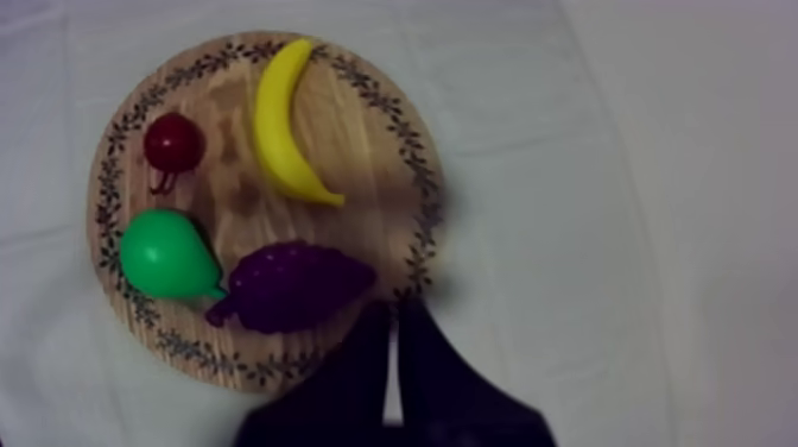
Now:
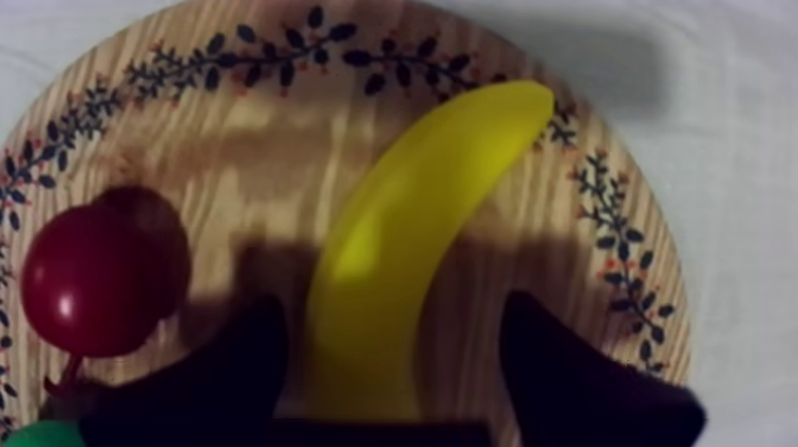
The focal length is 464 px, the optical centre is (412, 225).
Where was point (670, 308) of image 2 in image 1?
[397, 99]
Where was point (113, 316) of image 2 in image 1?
[184, 139]
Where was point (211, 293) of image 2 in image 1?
[216, 146]
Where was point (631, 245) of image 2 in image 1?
[366, 82]
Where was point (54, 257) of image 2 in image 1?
[160, 125]
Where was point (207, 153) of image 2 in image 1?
[203, 99]
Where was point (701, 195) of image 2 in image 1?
[396, 59]
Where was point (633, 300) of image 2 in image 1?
[378, 100]
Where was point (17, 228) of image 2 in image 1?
[120, 152]
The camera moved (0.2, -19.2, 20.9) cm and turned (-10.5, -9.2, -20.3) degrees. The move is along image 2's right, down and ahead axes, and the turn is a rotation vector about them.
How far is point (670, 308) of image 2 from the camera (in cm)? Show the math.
In image 1: (397, 99)
Lens distortion: too large to triangulate
Estimated depth ≈ 14.5 cm
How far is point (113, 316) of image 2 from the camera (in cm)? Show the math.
In image 1: (184, 139)
Lens distortion: too large to triangulate
Estimated depth ≈ 10.4 cm
